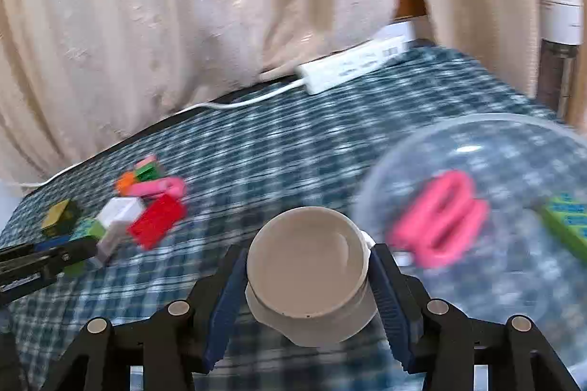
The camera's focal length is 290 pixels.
the small grey cup depth from viewpoint = 11.3 cm
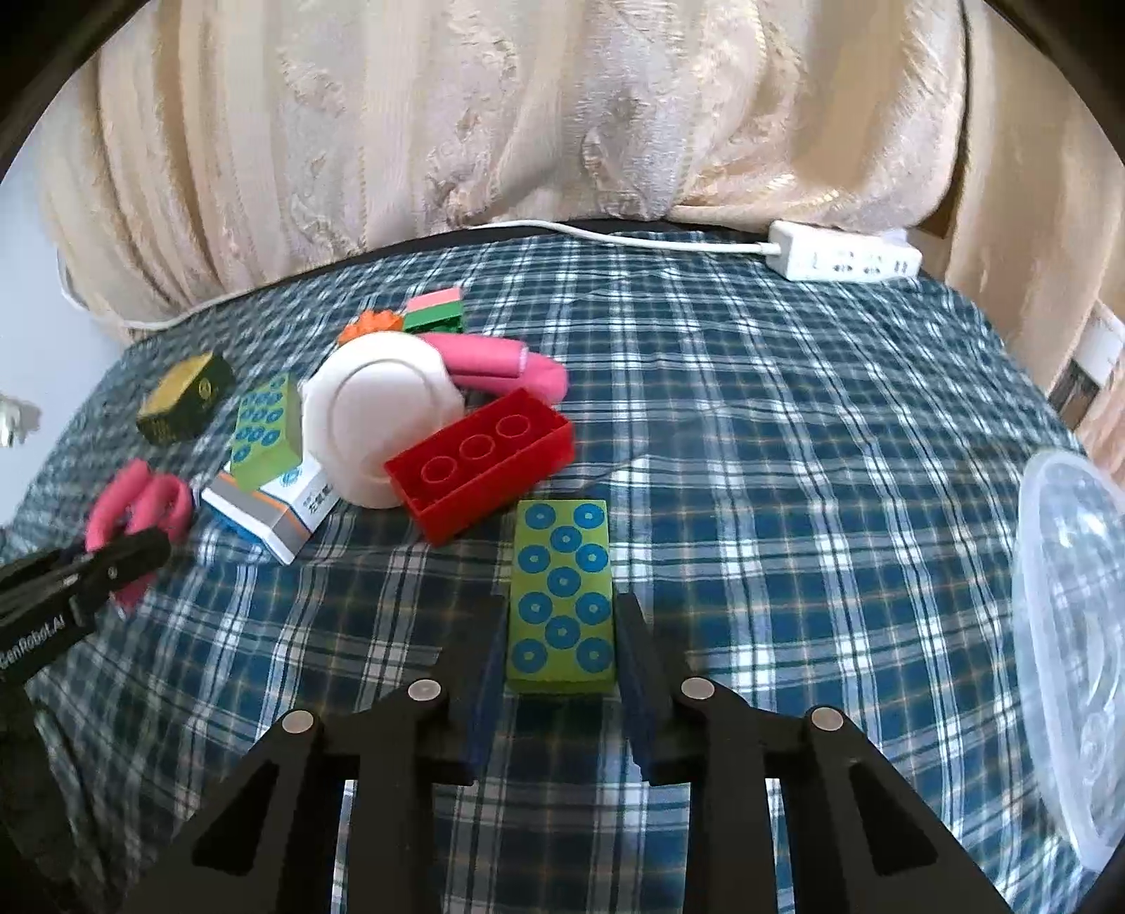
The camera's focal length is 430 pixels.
the plaid cloth depth from viewpoint = 17.5 cm
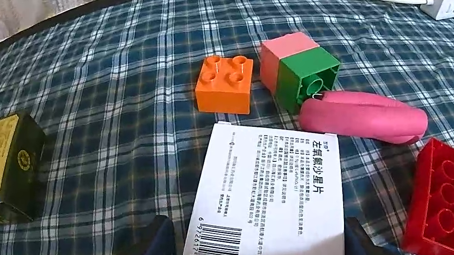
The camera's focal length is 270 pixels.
the joined pink-and-green block located at (x=299, y=70) depth from viewpoint = 14.2 cm
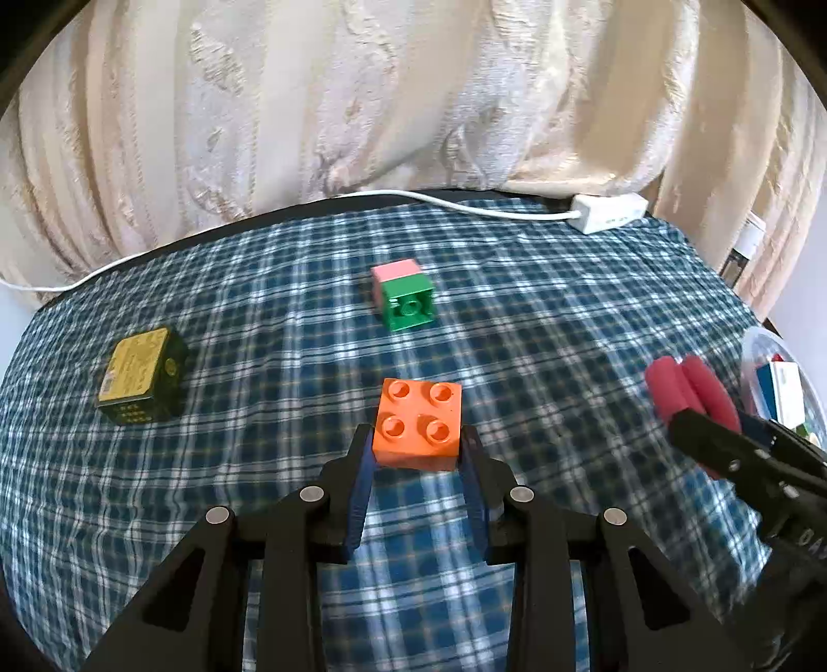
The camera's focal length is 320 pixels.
the cream curtain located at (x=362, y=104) depth from viewpoint = 27.4 cm
